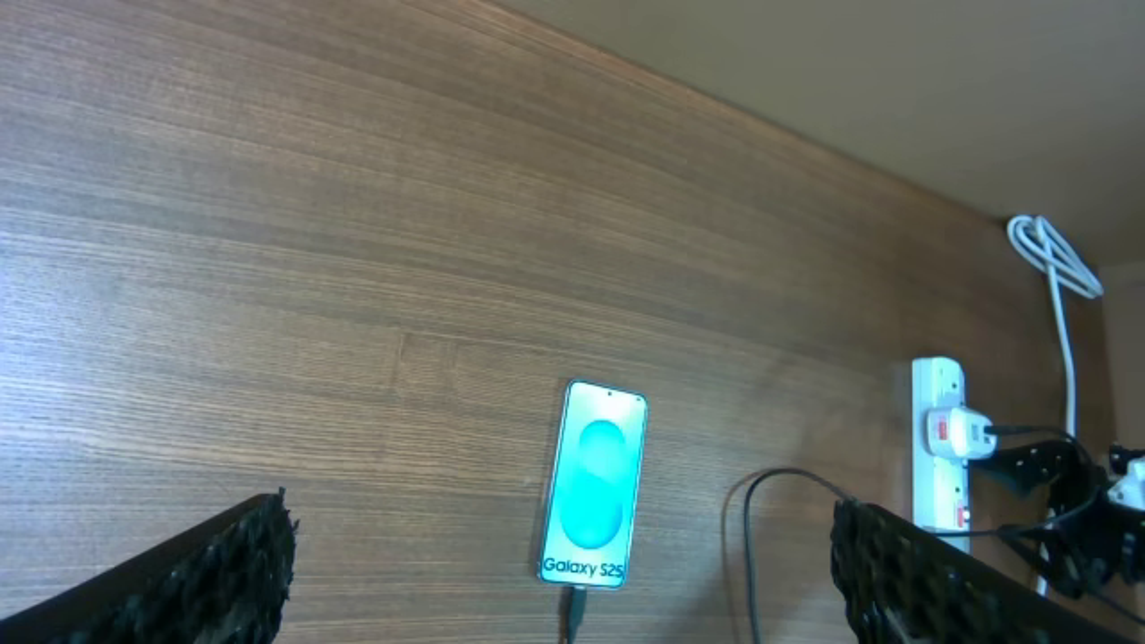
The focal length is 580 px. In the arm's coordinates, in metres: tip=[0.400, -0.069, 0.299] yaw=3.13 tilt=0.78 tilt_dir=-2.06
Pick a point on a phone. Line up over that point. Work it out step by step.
Phone: pixel (591, 517)
Spot straight below the gripper: (367, 468)
Offset right in the image ~ 0.159 m
Offset up in the image ~ -0.035 m
Image right, in the arm's axes = (cos(yaw), sin(yaw)) = (cos(3.13), sin(3.13)) = (-1.000, 0.012)
Image up, in the arm's axes = (-sin(yaw), cos(yaw)) = (-0.012, -1.000)
Move = offset right * image right + offset up * image up = 0.159 * (-1.000, 0.012) + (-0.035) * (-0.012, -1.000) = (-0.159, 0.037) m
New position = tip + move = (0.400, -0.069) + (-0.159, 0.037) = (0.241, -0.032) m
Distance to move = sqrt((-0.159)**2 + 0.037**2) = 0.163 m
Lined up before the move (within 0.02 m)? 0.163 >= 0.02, so no
